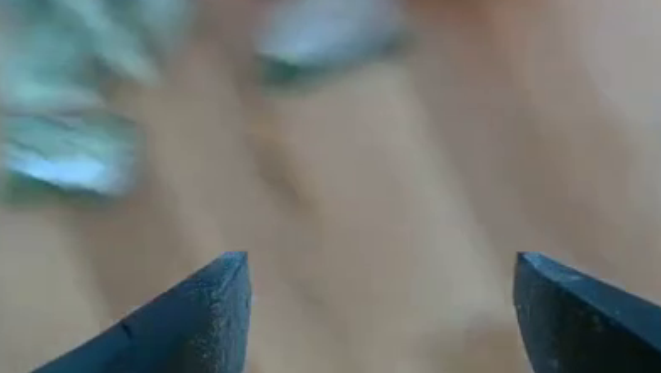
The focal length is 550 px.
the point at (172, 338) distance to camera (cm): 7.1
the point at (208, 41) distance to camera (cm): 19.7
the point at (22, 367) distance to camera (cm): 21.2
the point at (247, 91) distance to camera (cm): 19.4
